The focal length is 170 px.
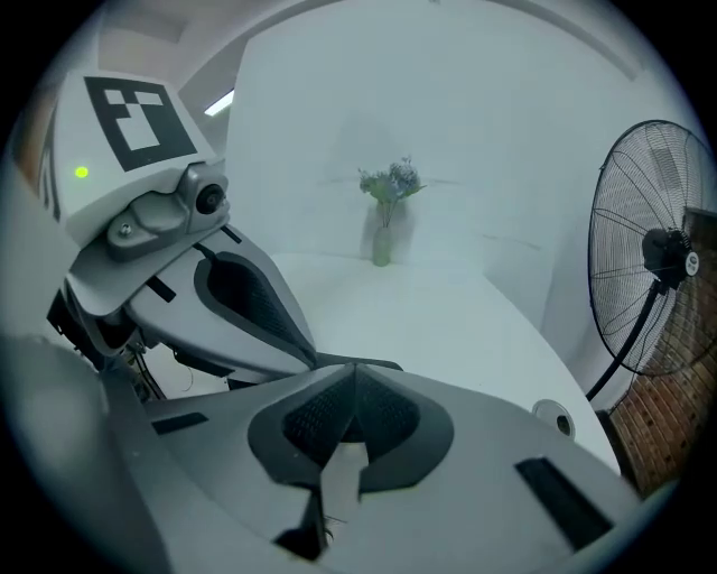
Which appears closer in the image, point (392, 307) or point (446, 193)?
point (392, 307)

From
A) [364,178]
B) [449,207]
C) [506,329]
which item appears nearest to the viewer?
[506,329]

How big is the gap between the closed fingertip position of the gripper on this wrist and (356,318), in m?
0.180

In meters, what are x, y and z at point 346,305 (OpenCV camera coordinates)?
(-0.022, 0.044, 0.326)

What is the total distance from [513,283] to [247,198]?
1.187 m

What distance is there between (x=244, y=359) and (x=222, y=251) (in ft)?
0.209

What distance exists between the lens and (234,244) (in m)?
0.095

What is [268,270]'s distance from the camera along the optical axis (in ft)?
0.365

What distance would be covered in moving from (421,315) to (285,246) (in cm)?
64.2

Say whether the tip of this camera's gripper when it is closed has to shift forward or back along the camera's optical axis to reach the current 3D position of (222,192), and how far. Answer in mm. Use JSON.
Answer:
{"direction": "back", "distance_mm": 35}

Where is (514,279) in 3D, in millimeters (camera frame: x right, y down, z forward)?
(561, -12, 477)

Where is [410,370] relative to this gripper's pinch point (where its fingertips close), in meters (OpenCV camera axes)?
(0.070, 0.052, 0.079)

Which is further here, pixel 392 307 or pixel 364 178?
pixel 364 178

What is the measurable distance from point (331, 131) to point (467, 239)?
24.07 inches

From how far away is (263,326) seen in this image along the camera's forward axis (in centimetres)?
10.1

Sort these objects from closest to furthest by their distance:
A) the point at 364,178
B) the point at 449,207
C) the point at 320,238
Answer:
the point at 364,178 < the point at 449,207 < the point at 320,238

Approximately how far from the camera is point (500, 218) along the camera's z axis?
43.5 cm

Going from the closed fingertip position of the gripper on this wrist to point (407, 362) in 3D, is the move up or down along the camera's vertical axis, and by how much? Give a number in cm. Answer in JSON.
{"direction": "down", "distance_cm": 4.7}

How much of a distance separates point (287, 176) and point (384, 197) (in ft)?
1.465

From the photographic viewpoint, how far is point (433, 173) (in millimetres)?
456

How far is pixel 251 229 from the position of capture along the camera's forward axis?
0.735 metres

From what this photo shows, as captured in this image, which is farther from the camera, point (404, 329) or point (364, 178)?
point (364, 178)

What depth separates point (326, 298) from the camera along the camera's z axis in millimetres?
346

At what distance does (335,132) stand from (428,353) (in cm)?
71.3

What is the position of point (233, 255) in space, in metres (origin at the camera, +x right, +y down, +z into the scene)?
(-0.077, -0.017, 0.090)

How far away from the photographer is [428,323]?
27.4 centimetres

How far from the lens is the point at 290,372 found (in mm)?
81
